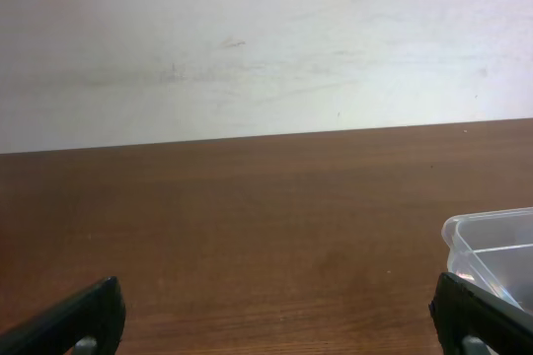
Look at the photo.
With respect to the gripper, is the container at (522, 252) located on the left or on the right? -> right
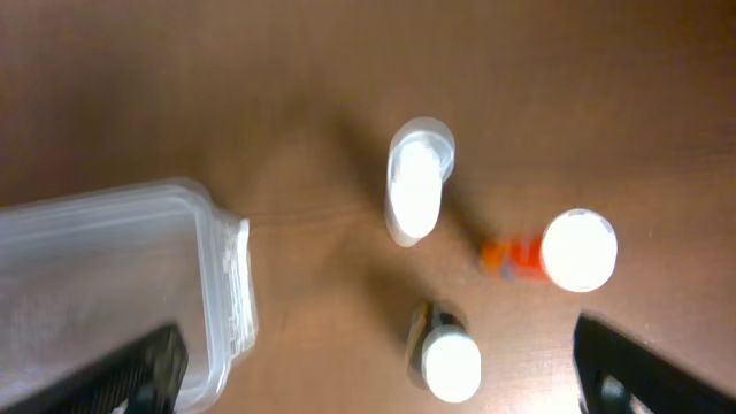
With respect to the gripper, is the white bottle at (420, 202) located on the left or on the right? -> right
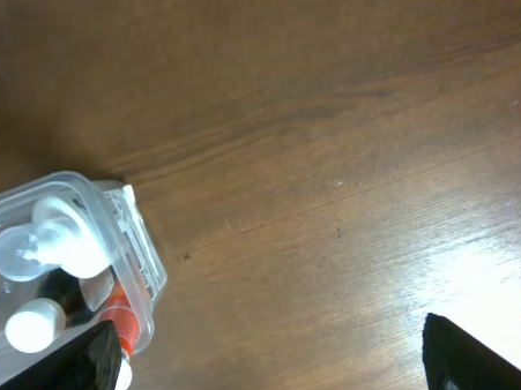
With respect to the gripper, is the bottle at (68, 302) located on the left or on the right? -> left
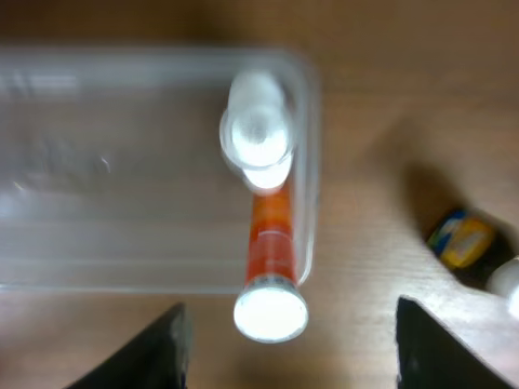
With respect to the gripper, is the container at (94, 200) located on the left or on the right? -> left
